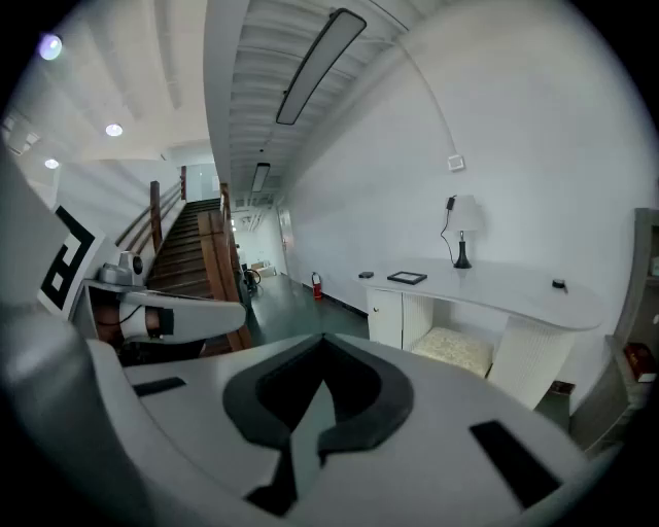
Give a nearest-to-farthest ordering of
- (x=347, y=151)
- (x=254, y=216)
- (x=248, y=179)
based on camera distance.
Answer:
(x=347, y=151)
(x=248, y=179)
(x=254, y=216)

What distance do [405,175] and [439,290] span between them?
909 millimetres

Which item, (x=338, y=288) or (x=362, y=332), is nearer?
(x=362, y=332)

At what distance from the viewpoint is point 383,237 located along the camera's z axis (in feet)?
4.336

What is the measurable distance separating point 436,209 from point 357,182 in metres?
0.817

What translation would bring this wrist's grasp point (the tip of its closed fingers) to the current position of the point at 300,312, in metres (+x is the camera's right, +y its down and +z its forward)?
(-0.403, 0.729, 2.103)

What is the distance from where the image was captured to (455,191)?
0.748 m

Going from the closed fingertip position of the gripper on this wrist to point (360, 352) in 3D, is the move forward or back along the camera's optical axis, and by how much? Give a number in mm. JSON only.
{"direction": "back", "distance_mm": 27}

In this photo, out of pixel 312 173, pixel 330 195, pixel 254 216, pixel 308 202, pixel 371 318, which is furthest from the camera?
pixel 254 216

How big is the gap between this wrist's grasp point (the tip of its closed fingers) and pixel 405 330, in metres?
0.831

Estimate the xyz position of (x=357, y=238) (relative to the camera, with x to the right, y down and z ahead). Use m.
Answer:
(0.316, -0.225, 1.617)

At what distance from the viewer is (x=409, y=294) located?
2.322 feet

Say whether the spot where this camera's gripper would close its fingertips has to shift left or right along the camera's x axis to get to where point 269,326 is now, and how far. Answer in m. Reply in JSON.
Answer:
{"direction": "left", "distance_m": 0.781}

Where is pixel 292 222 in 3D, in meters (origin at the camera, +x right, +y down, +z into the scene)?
(-0.743, -0.779, 3.212)

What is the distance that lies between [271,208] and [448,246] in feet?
13.839

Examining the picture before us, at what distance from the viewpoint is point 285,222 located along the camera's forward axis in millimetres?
3622

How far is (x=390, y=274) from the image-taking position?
818mm

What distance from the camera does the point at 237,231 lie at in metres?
3.903

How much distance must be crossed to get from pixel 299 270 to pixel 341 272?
167.2 cm

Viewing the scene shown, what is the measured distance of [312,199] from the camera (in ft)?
7.518

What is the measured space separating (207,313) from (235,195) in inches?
184.99

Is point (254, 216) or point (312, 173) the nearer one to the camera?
point (312, 173)

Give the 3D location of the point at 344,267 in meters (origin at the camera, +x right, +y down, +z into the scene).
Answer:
(0.205, 0.095, 1.922)

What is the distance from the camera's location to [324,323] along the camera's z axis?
1.817m

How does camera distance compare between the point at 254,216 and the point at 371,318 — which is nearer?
the point at 371,318

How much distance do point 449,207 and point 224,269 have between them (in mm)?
1348

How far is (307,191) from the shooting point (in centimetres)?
238.6
